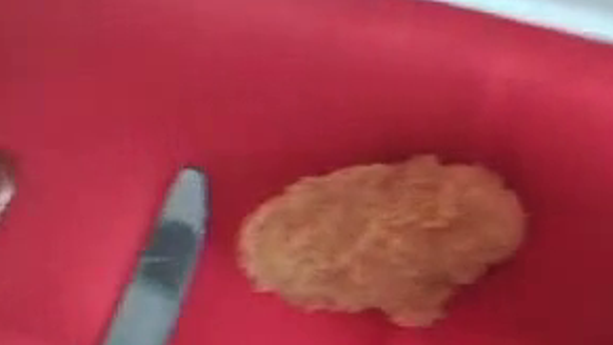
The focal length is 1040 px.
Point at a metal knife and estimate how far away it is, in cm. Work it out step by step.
Location: (148, 308)
Opposite edges: (121, 301), (173, 323)
Apparent size = sqrt((173 - 121)^2 + (323 - 301)^2) = 56 px
True size: about 1.7 cm
Distance = focal length * true size / apparent size = 1040 * 1.7 / 56 = 31.6 cm
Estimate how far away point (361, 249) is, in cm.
25.2
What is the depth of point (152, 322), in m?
0.29
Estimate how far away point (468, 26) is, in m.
0.26
